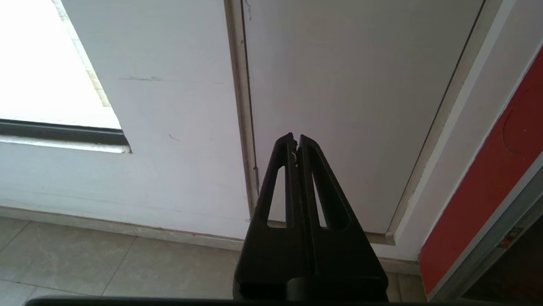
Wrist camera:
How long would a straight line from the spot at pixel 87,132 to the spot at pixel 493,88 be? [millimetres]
1255
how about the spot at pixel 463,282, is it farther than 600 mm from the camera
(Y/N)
Y
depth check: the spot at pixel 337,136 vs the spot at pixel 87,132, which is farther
spot at pixel 87,132
